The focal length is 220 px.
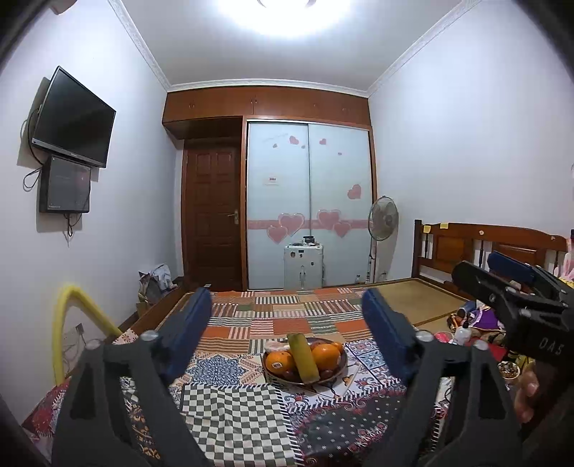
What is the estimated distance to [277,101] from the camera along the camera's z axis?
88.18 inches

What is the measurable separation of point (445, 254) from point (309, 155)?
1.720 meters

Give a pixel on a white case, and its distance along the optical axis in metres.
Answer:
(303, 264), 2.020 metres

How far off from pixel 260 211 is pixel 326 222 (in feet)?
2.378

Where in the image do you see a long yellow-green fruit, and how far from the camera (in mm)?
[303,356], 377 mm

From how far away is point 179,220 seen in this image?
108.80 inches

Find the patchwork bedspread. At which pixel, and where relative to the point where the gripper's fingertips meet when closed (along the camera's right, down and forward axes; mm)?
(237, 413), offset (-89, 284, 152)

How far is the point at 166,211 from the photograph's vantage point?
2.450 m

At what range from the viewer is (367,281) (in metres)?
2.376

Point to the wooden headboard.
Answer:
[484,244]

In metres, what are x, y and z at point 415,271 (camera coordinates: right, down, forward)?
(1.128, 0.349, 1.702)

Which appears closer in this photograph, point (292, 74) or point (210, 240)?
point (292, 74)

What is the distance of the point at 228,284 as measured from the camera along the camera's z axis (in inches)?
111.52

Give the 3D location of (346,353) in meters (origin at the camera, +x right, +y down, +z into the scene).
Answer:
(0.149, 0.308, 0.485)

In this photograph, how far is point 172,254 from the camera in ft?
8.639

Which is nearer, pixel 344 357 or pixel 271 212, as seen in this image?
pixel 344 357

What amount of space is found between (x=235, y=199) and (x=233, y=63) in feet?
5.647

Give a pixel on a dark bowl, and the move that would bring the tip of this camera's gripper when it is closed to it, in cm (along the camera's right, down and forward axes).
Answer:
(345, 360), offset (12.9, 25.2, 29.1)

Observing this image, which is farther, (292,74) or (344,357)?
(292,74)

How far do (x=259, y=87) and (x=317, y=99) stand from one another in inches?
28.12

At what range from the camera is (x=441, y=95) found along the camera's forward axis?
45.55 inches

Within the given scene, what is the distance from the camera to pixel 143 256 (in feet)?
5.939

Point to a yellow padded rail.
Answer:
(57,331)
